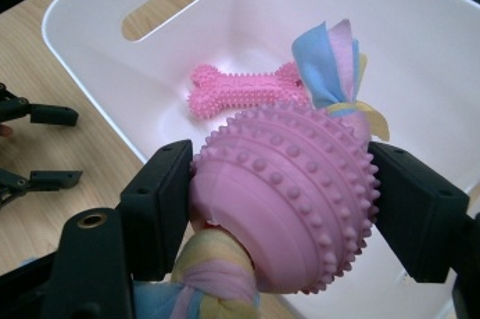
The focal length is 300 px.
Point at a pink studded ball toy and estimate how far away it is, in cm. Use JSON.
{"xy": [285, 183], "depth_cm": 7.6}
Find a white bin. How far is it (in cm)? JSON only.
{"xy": [457, 82], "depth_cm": 19.8}
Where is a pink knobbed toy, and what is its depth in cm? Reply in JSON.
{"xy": [224, 90], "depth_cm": 28.9}
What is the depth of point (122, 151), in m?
0.30
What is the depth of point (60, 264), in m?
0.05
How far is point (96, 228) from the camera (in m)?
0.06
